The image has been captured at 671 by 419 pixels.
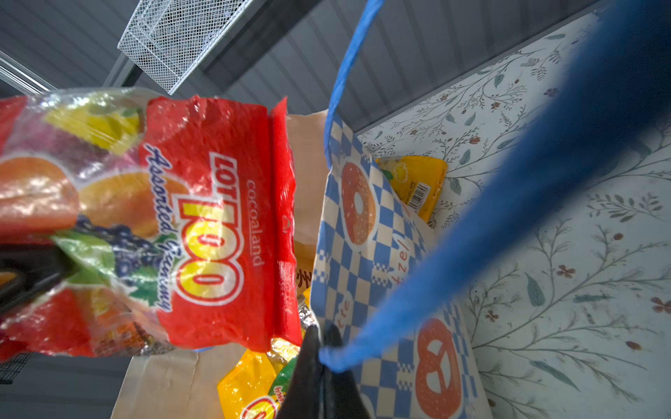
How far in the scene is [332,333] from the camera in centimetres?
8.6

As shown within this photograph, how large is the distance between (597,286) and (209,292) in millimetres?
352

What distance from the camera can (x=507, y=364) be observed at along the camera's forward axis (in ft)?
0.804

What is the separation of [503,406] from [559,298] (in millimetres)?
119

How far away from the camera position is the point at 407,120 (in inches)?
21.10

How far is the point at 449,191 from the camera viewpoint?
387mm

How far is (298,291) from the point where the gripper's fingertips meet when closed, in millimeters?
39

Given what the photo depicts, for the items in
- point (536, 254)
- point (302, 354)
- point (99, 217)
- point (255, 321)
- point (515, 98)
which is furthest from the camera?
point (515, 98)

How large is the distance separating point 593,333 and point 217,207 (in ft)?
1.126

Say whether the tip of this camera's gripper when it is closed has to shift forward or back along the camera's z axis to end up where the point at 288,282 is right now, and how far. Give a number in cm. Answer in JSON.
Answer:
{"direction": "forward", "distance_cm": 3.2}

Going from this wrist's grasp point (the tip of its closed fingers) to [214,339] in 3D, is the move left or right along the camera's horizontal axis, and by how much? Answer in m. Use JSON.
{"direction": "left", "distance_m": 0.055}

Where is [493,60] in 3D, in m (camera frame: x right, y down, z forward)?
(0.347, -0.273, 0.475)

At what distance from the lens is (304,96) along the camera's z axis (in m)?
0.608

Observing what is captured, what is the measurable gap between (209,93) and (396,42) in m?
0.480

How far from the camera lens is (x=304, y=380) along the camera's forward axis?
64 millimetres

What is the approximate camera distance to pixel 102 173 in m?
0.099

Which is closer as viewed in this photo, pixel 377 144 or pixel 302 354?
pixel 302 354

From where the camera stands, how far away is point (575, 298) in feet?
0.785

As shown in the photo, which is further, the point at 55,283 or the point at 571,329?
the point at 571,329

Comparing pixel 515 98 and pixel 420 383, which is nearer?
pixel 420 383

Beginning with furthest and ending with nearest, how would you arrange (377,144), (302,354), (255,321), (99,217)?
(377,144), (255,321), (99,217), (302,354)

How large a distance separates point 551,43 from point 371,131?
34.5 centimetres

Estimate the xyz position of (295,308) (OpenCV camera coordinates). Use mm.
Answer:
(-15, 52, 124)

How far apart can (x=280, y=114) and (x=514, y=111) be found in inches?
17.01

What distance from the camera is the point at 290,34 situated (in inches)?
19.86

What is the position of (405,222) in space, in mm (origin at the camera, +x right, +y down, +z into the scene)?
(60, 13, 171)

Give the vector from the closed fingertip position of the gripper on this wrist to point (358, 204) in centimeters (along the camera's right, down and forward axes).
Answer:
(2.2, -5.1, 4.2)
